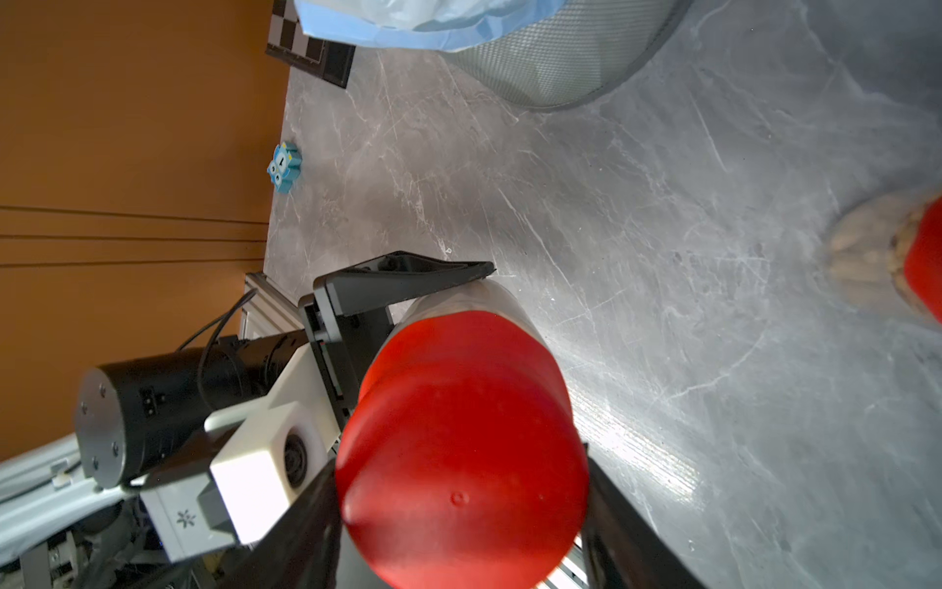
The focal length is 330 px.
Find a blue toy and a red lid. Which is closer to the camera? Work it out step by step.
Blue toy: at (286, 160), depth ≈ 54.3 cm
Red lid: at (462, 471), depth ≈ 7.5 cm
Comparison: 7.5 < 54.3
Answer: red lid
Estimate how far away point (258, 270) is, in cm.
66.0
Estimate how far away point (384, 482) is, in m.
0.077
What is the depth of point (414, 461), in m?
0.076
